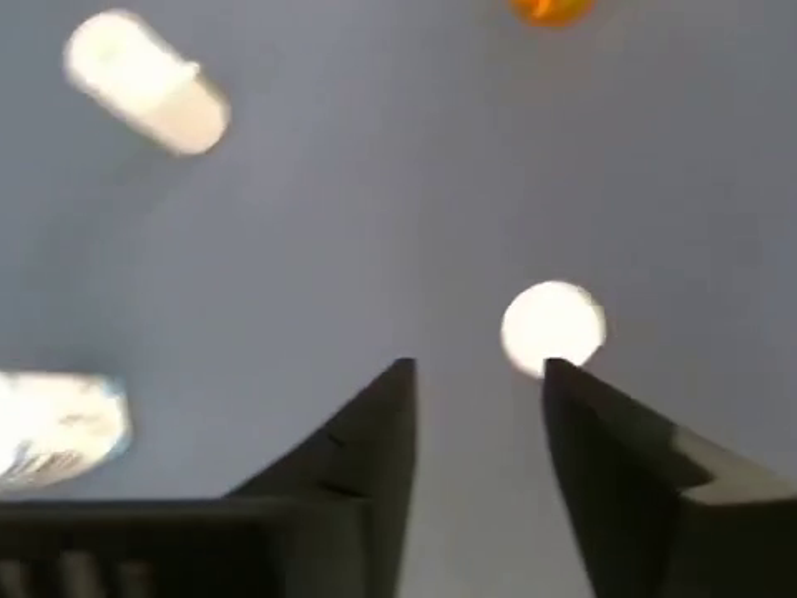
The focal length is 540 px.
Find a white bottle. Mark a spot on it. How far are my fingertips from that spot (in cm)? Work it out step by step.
Where the fingertips would meet: pixel (495, 387), depth ≈ 10.9 cm
White bottle: pixel (15, 431), depth ≈ 18.4 cm
Ahead = object depth - fingertip depth = 18.4 - 10.9 = 7.5 cm
Right of the fingertips ≈ -15.7 cm
Down from the fingertips ≈ 2.8 cm
Total distance = √(ahead² + right² + down²) = √(7.5² + (-15.7)² + 2.8²) = 17.6 cm
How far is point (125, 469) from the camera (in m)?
0.225
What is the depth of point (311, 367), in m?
0.221
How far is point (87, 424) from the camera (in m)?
0.212
